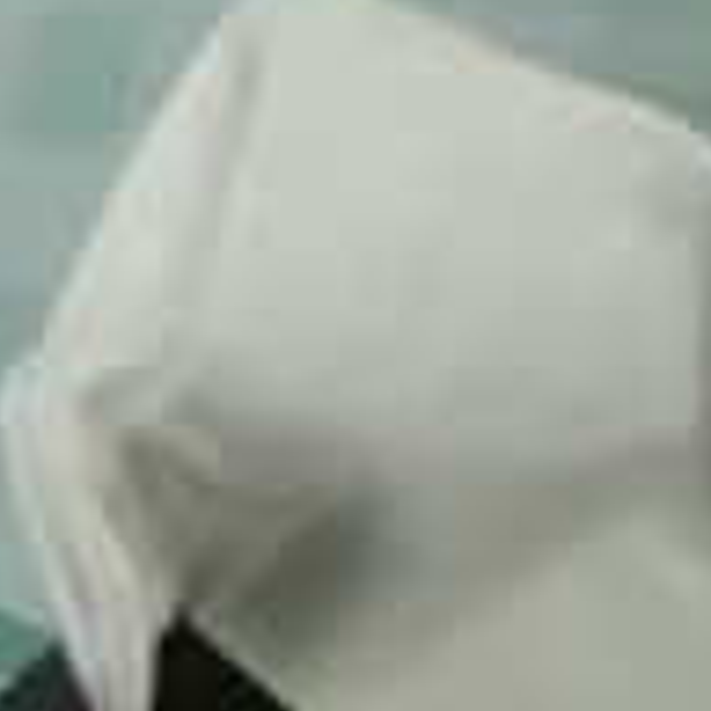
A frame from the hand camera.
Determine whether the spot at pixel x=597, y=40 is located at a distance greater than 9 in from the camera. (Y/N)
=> Y
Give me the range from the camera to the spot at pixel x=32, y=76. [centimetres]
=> 43.7 cm
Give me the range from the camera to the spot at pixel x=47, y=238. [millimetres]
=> 423 mm
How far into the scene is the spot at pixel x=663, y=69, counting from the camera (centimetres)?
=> 35.8 cm
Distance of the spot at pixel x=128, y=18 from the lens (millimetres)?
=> 427 mm
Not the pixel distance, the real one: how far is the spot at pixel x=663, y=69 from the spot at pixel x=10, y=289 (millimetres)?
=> 170 mm
